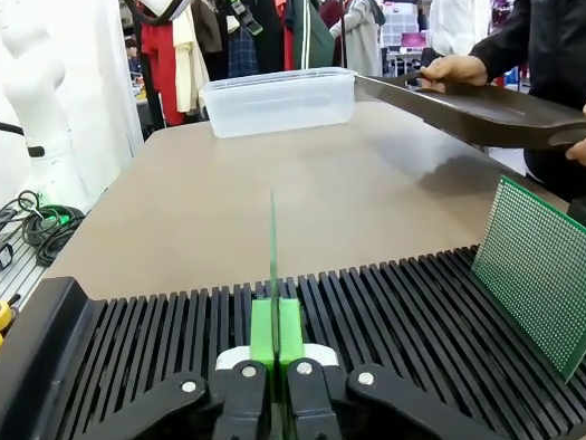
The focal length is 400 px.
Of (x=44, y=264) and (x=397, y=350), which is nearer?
(x=397, y=350)

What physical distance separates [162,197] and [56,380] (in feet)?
1.13

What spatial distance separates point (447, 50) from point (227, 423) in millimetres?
2469

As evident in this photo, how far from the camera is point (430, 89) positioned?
0.70m

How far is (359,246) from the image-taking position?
1.162 ft

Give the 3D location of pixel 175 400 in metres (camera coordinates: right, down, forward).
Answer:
(-0.029, 0.045, 0.091)

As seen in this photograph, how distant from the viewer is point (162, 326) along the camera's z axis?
0.26 meters

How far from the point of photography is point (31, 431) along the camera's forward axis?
16.1 centimetres

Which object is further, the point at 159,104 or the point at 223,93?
the point at 159,104

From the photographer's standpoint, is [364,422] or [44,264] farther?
[44,264]

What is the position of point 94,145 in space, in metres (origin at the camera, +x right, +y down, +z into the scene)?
(-0.974, -0.364, 1.795)

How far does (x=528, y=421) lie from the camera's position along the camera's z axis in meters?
0.16

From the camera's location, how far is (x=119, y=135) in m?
1.92

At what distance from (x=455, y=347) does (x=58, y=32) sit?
80.20 inches

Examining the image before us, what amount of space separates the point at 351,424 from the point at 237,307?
0.18m

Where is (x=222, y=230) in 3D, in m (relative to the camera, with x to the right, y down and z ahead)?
(-0.072, 0.011, 0.409)

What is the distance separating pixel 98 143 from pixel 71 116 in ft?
0.64

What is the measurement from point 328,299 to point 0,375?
0.21m

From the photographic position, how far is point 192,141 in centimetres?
81.7

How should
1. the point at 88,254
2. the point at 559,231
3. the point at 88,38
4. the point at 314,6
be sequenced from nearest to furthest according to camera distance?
the point at 559,231
the point at 88,254
the point at 88,38
the point at 314,6

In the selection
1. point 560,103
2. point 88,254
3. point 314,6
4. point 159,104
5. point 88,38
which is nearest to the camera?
point 88,254

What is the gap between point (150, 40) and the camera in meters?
1.91

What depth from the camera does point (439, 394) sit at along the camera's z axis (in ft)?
0.61
